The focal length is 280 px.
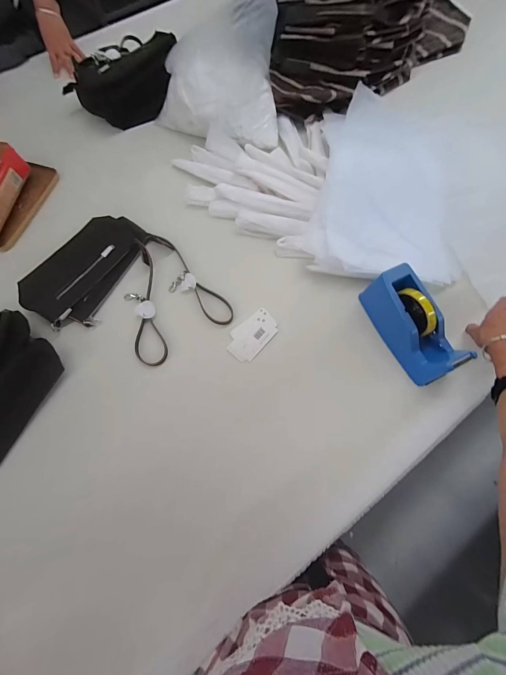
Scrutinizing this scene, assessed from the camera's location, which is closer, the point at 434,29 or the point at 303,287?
the point at 303,287

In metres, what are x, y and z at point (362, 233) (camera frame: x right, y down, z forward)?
(0.215, -0.204, 0.547)

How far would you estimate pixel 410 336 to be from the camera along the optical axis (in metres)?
0.467

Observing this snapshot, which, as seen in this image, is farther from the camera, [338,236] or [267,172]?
[267,172]

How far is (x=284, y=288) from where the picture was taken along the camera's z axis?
601 millimetres

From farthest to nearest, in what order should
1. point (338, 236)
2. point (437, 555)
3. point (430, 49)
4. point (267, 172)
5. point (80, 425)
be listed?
1. point (437, 555)
2. point (430, 49)
3. point (267, 172)
4. point (338, 236)
5. point (80, 425)

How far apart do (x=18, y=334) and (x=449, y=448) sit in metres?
1.339

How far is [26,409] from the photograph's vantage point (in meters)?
0.496

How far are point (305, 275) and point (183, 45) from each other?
0.571 meters

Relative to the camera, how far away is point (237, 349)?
52.6 centimetres

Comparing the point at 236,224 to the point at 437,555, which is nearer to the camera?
the point at 236,224

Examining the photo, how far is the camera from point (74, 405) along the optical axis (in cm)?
48.2

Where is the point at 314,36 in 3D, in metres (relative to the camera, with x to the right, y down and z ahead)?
(0.151, -0.733, 0.678)

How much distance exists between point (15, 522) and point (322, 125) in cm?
96.9

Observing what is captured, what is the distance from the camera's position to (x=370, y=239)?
55.0cm

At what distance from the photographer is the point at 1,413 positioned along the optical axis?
46.4cm

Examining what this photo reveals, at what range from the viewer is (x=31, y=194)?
0.643 meters

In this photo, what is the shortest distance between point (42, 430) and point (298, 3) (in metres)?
1.088

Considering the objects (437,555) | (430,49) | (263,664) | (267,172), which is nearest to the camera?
(263,664)

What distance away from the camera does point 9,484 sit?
0.446 m

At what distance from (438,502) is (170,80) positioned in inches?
62.03

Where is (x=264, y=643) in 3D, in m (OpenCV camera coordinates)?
(0.009, 0.251, 0.228)

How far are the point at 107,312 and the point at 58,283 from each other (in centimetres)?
10.6
